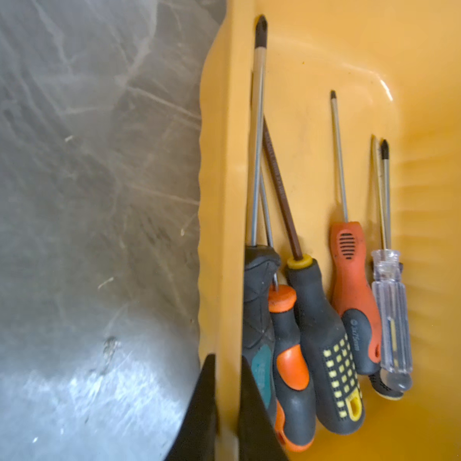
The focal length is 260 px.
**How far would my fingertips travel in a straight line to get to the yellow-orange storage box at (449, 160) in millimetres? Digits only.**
170

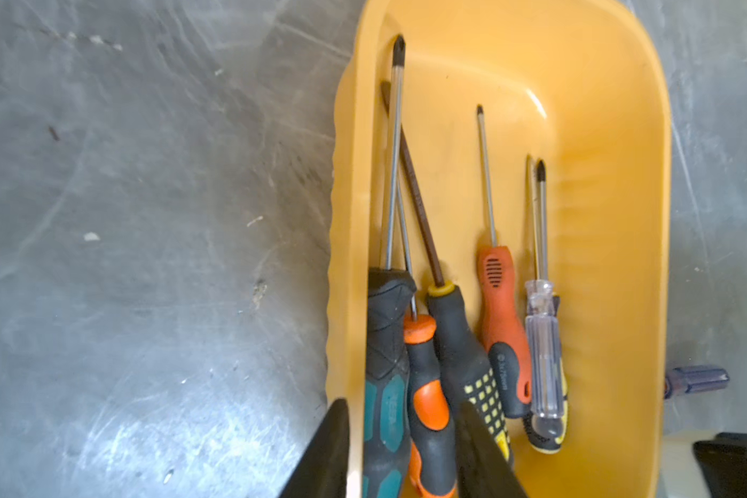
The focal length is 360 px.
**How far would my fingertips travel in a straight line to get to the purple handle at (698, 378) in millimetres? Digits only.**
320

